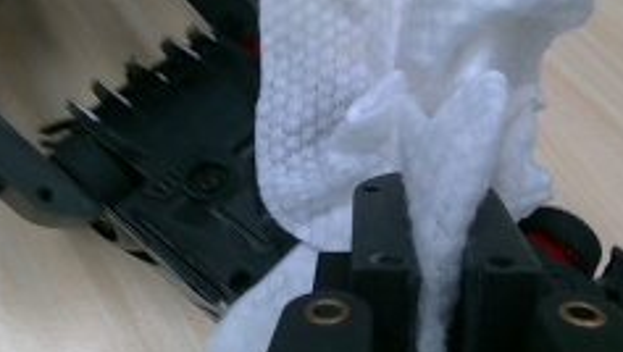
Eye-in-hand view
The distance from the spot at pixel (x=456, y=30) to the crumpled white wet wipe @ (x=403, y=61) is 0.4 in.
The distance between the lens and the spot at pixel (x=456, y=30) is 3.5 in.
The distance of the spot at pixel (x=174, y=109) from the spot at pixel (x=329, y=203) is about 2.3 in.
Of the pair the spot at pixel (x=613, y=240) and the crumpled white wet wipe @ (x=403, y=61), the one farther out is the spot at pixel (x=613, y=240).
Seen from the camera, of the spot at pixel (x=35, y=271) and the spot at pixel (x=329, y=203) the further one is the spot at pixel (x=35, y=271).
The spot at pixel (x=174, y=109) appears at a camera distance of 5.6 in.
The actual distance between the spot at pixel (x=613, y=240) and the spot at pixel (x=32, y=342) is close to 6.1 in.
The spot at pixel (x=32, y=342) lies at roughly 5.7 in from the camera.
